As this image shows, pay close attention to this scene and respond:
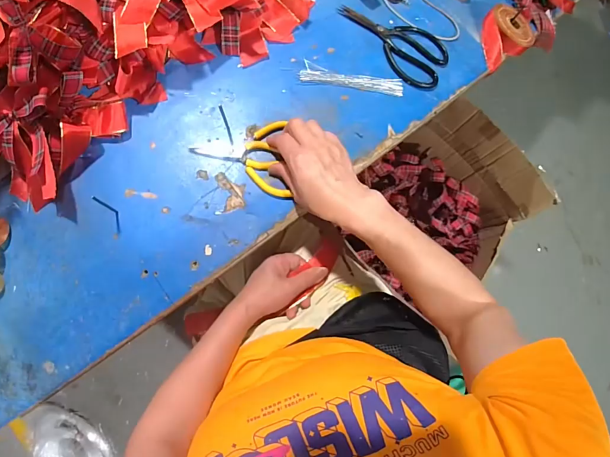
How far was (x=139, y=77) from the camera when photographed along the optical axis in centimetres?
44.8

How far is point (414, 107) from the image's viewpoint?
50.9 cm

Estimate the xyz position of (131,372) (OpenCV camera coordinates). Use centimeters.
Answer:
(-54.9, 47.0, 102.0)

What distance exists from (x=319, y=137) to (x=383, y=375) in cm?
26.8

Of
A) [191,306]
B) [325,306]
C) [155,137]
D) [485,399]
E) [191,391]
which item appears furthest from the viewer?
[191,306]

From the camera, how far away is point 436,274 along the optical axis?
0.393 m

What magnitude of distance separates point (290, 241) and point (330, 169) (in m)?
0.170

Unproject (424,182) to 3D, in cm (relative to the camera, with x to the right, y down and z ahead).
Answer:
(38.2, -14.4, 111.3)

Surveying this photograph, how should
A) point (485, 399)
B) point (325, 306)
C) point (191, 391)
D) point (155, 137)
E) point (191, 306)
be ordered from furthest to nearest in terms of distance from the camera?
point (191, 306), point (325, 306), point (155, 137), point (191, 391), point (485, 399)

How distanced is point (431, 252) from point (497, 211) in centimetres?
78.3

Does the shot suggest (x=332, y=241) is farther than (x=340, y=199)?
Yes

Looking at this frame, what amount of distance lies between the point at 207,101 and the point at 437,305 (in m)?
0.395

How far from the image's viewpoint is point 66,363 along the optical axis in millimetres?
392

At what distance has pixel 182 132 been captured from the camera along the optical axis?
0.461 m

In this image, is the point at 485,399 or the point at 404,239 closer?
the point at 485,399

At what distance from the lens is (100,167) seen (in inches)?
17.20

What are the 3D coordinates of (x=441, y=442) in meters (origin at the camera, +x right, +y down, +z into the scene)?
(0.098, 0.139, 0.203)

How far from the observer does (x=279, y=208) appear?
46.0 cm

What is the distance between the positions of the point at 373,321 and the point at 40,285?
1.524ft

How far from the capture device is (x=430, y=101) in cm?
51.5

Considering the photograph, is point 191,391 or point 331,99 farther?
point 331,99

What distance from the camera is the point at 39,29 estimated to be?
0.978 feet

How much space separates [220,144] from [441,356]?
0.414 metres
